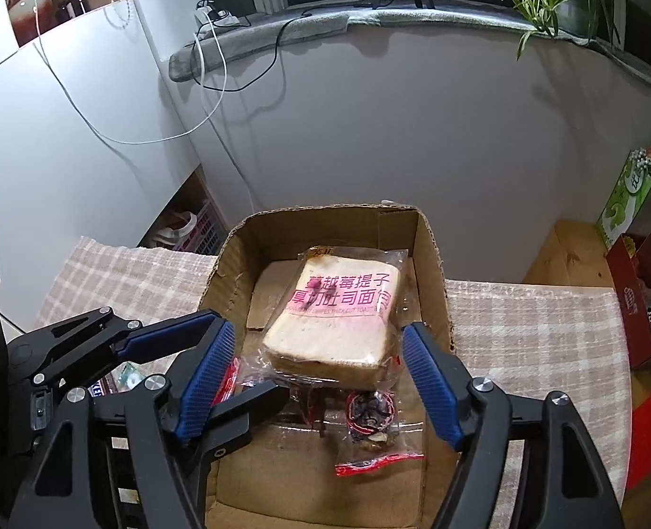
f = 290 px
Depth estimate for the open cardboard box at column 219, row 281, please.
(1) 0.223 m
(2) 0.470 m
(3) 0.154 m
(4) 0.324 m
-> 1
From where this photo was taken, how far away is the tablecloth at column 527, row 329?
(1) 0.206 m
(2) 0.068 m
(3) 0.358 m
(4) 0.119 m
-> 1
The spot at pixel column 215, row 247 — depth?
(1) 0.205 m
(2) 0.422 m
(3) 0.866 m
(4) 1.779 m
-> 3
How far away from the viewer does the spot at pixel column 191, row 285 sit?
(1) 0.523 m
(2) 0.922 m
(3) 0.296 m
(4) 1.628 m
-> 3
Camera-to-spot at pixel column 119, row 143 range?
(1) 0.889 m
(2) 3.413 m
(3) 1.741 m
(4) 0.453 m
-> 4
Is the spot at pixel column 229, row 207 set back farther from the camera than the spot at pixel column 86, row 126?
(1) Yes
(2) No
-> 1
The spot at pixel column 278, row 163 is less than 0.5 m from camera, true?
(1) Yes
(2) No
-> 2
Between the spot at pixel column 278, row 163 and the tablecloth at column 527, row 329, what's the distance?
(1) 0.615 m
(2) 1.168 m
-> 1
